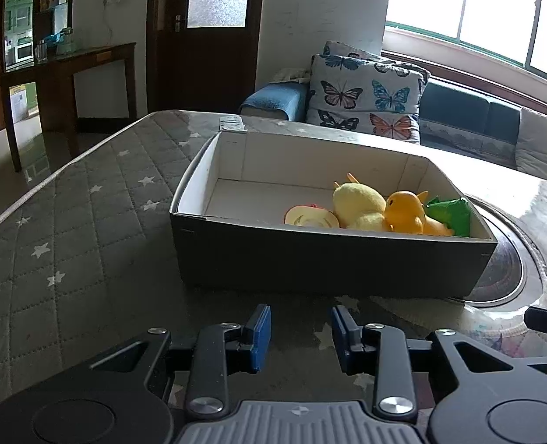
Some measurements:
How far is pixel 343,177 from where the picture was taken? 40.8 cm.
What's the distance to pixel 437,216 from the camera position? 30.2 cm.
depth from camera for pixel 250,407 6.1 cm.
